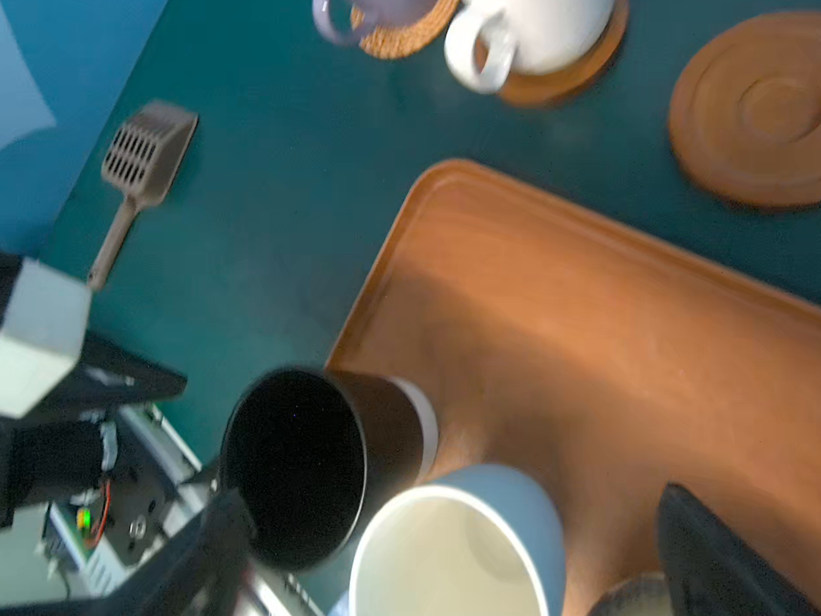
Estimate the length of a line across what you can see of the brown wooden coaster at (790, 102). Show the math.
Physical size ≈ 10.9 cm
Edges: (784, 12), (795, 206)
Apparent size = √((795 − 784)² + (206 − 12)²) = 194 px
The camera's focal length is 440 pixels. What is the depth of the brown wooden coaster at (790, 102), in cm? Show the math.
Depth = focal length × physical size / apparent size = 440 × 10.9 / 194 = 24.7 cm
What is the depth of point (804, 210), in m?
0.24
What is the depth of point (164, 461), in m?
0.37
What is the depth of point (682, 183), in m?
0.27
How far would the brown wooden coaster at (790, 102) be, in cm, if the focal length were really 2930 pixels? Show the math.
Depth = focal length × physical size / apparent size = 2930 × 10.9 / 194 = 164.6 cm
